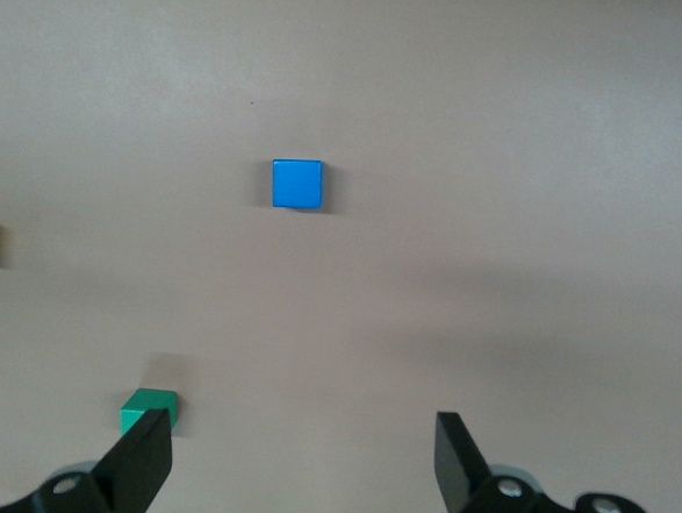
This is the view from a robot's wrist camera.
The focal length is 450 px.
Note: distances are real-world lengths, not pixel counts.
distance from the spot at pixel (73, 425) to the spot at pixel (378, 65) = 59 cm
Euclidean the spot at pixel (669, 66)–the spot at pixel (580, 327) = 31 cm
depth at the spot at pixel (378, 65) = 49 cm
estimated depth of the spot at pixel (397, 66) = 49 cm
camera-to-spot at pixel (330, 158) distance = 51 cm
viewer distance to the spot at pixel (73, 425) = 59 cm
the spot at pixel (580, 327) distance from lens = 56 cm
